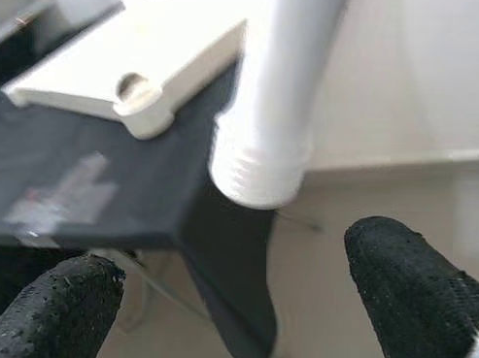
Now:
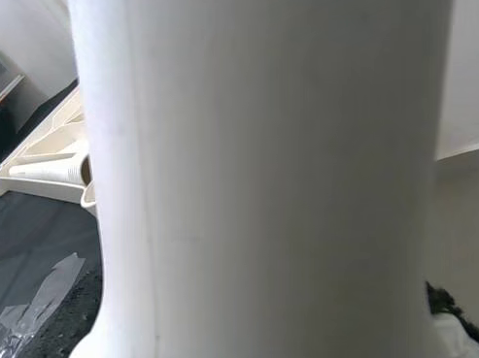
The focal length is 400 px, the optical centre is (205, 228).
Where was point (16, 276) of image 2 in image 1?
[40, 168]
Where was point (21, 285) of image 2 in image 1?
[47, 174]
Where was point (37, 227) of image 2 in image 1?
[61, 133]
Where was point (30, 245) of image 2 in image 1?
[54, 146]
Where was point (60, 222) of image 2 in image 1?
[84, 131]
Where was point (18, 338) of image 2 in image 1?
[46, 209]
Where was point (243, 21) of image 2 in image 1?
out of view
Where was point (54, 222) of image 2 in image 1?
[78, 131]
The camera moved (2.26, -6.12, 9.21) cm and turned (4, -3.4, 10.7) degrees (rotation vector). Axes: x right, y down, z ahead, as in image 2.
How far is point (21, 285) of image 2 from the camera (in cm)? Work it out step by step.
Match in image 1: (47, 174)
Lens distortion: small
With the camera's turn undone = (47, 174) rotated by (-4, 3.4, -10.7) degrees = (70, 230)
Shift in y = 230 - 285 = -55 px
Pixels from centre = 230 - 228 = 2 px
Depth = (focal length * move down - pixels from centre * move ahead) / shift = (400 * (-6.12) - 2 * 9.21) / (-55) = (-2448 - 18.42) / (-55) = -2466.42 / (-55) = 44.8 cm
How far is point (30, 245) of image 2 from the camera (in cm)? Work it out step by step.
Match in image 1: (54, 146)
Lens distortion: small
With the camera's turn undone = (54, 146) rotated by (-4, 3.4, -10.7) degrees = (72, 202)
Shift in y = 202 - 245 = -43 px
Pixels from centre = 202 - 228 = -26 px
Depth = (focal length * move down - pixels from centre * move ahead) / shift = (400 * (-6.12) - (-26) * 9.21) / (-43) = (-2448 - (-239.46)) / (-43) = -2208.54 / (-43) = 51.4 cm
